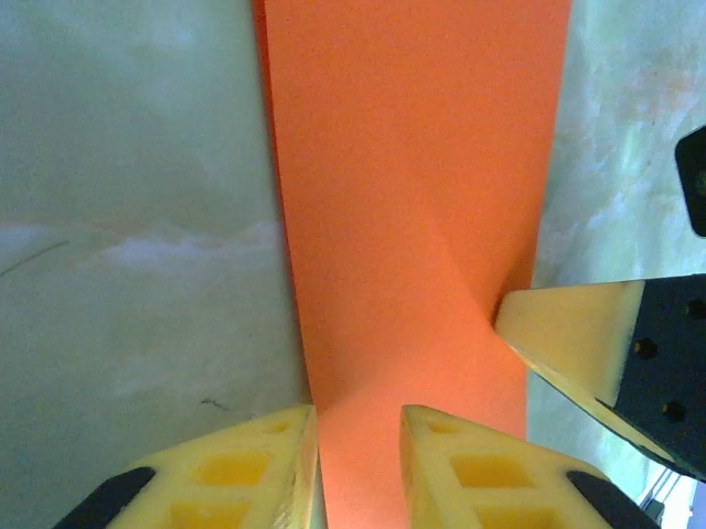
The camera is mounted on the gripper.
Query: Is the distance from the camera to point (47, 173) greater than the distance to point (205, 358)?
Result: no
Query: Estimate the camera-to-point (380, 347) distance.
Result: 11.2 centimetres
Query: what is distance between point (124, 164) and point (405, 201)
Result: 6.3 centimetres
